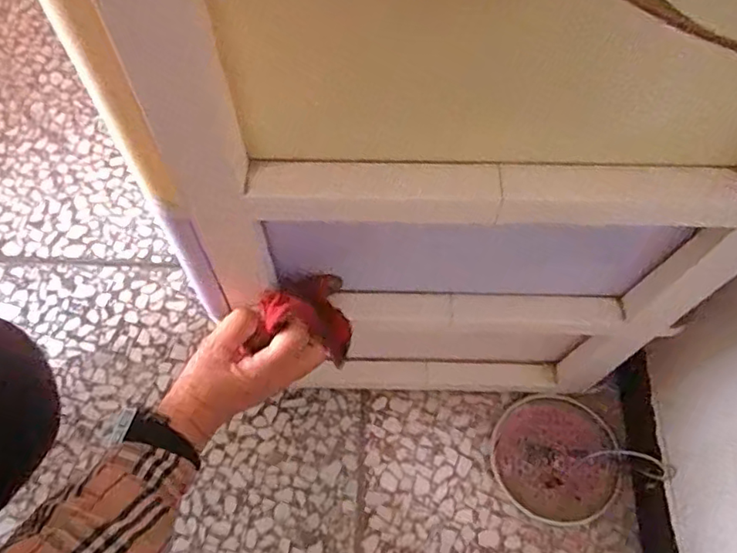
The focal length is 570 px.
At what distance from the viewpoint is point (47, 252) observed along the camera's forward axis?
29.71 inches

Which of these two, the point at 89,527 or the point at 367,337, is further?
the point at 367,337

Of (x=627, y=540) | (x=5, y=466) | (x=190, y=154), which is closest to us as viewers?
(x=190, y=154)

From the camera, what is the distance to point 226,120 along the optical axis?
307mm

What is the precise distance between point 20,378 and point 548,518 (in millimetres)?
526

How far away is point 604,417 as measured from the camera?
0.65 m

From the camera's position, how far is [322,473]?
632 millimetres

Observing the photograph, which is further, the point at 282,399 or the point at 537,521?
the point at 282,399

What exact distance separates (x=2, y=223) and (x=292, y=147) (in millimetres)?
620

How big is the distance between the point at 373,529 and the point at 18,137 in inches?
29.00

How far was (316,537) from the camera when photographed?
0.60m

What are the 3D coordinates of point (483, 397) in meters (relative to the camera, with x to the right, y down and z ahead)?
(0.136, 0.145, 0.671)

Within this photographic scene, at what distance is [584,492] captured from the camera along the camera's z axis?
610 mm

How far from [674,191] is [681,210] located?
0.039 feet

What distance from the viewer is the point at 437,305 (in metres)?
0.51

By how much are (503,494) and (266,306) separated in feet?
1.19

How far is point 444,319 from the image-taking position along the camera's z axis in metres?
0.50

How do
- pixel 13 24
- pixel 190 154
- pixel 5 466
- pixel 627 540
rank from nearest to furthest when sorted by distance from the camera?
pixel 190 154 < pixel 5 466 < pixel 627 540 < pixel 13 24

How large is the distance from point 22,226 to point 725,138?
79.7 centimetres

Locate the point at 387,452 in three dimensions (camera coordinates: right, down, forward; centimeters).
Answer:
(2.2, 20.4, 64.3)

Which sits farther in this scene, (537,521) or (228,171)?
(537,521)

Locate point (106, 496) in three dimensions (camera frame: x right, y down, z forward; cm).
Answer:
(-17.6, 14.8, 36.9)

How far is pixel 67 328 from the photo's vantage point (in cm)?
70.4
